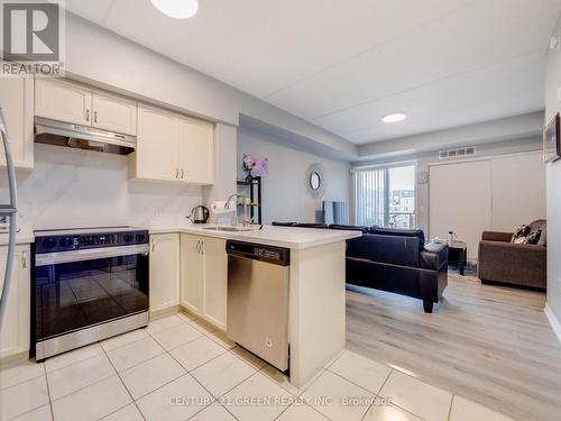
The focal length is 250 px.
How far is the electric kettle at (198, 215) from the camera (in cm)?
306.8
